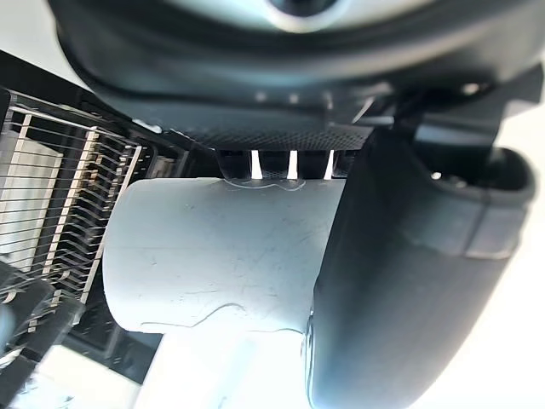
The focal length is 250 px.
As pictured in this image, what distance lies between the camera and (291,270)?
0.09 meters

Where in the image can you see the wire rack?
(60, 204)

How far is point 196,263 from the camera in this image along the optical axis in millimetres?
89

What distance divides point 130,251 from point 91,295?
2.128ft

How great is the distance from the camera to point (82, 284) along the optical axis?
0.58 m

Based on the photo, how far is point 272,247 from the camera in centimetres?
8.8

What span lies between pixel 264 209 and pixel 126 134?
0.57m

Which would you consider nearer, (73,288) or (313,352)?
(313,352)

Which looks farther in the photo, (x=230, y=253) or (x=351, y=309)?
(x=230, y=253)

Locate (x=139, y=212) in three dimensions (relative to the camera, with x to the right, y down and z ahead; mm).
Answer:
(-56, -2, 97)

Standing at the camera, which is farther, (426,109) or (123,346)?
(123,346)

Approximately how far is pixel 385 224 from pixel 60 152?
674 millimetres

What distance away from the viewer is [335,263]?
0.06 meters

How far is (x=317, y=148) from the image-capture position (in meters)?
0.08

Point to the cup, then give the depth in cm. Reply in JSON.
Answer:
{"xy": [220, 256], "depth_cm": 8.8}

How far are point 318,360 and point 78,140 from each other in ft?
2.11

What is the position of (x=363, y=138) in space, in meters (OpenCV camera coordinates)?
(0.020, -0.020, 0.065)

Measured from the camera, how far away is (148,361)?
0.57 m

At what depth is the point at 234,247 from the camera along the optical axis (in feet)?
0.29
